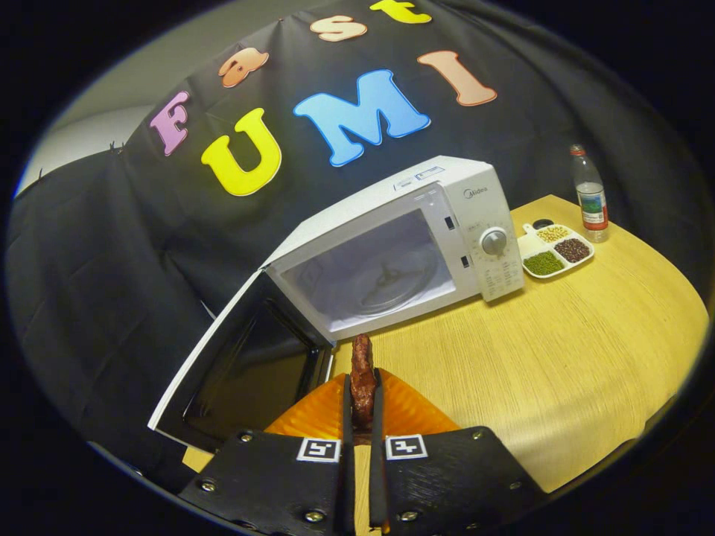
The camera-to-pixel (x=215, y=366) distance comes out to twenty-one centimetres.
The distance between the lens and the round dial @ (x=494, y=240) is twenty-nine centimetres.
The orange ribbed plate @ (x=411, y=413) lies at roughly eight centimetres from the camera.
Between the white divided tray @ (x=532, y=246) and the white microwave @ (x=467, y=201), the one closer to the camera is the white microwave.
